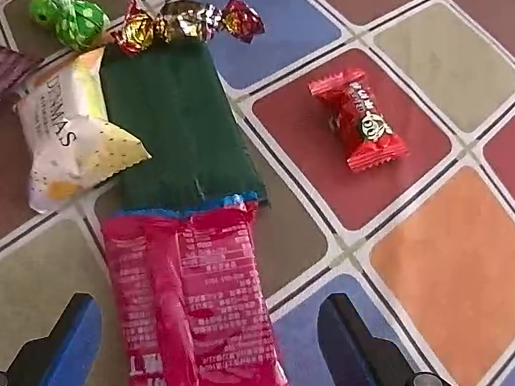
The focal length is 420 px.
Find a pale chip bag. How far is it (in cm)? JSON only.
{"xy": [77, 146], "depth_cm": 14.0}
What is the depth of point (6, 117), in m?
0.177
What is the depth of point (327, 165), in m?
0.158
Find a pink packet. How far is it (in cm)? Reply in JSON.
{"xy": [205, 373], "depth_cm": 11.7}
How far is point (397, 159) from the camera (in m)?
0.157
